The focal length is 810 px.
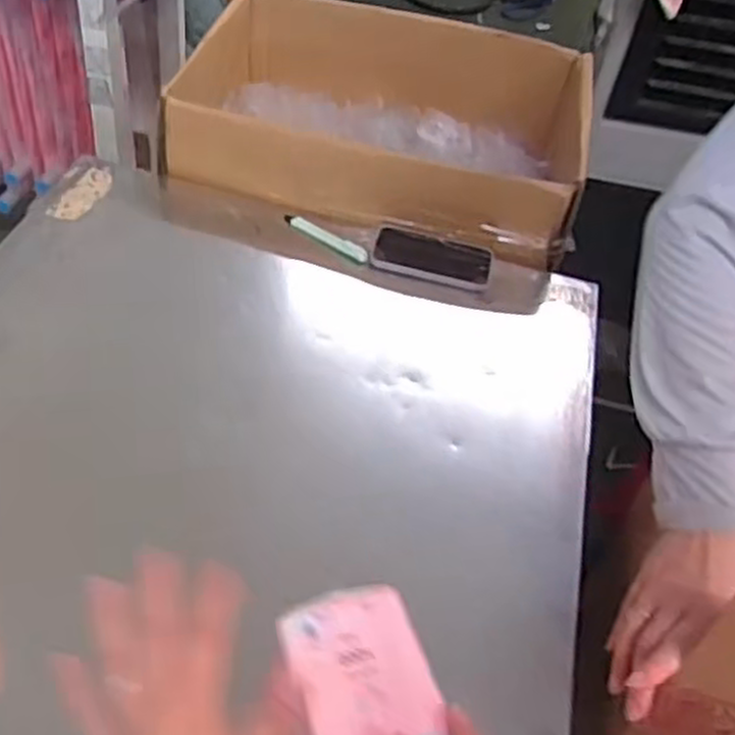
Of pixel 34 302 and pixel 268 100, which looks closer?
pixel 34 302

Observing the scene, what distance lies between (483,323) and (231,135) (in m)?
0.418

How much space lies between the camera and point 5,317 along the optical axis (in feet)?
2.875

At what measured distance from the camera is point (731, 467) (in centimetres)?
65.1

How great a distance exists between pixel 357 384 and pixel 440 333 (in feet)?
0.451

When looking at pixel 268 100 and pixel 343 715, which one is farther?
pixel 268 100

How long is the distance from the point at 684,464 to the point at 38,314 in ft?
2.203

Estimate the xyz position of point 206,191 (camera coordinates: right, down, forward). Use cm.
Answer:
(-22.8, -25.1, 110.6)

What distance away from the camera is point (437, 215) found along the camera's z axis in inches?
41.84

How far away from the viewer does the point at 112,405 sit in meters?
0.755

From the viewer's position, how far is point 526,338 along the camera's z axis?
0.988 metres

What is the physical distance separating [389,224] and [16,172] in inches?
45.97

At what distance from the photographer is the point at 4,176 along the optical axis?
5.984 feet

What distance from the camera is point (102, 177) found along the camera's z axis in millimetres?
1072

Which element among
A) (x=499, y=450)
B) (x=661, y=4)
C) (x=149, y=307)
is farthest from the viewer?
(x=661, y=4)

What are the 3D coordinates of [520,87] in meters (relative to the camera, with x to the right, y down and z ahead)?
(0.250, -0.461, 1.312)

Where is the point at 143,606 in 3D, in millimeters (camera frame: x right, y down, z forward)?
(-135, 141, 489)

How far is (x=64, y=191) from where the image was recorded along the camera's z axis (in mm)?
1034

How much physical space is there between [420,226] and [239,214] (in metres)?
0.246

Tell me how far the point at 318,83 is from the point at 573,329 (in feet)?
2.299

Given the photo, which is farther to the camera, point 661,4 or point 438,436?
point 661,4

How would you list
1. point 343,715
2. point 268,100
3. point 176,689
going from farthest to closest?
point 268,100
point 343,715
point 176,689

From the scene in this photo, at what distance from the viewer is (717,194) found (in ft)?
2.141
